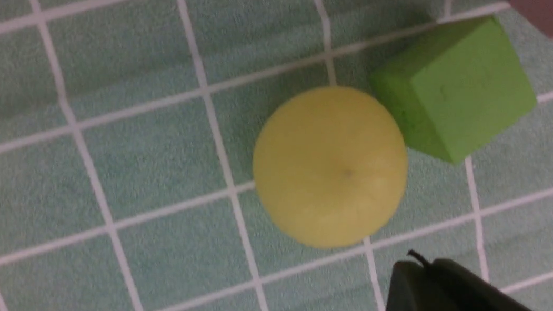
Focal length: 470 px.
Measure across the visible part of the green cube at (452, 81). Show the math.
Actual size ≈ 4.6 cm
Opposite edges: (422, 35), (490, 140)
Apparent size = sqrt((490 - 422)^2 + (140 - 35)^2) = 125 px
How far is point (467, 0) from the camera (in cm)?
18.1
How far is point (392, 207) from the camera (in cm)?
16.0
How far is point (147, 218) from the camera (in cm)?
18.2
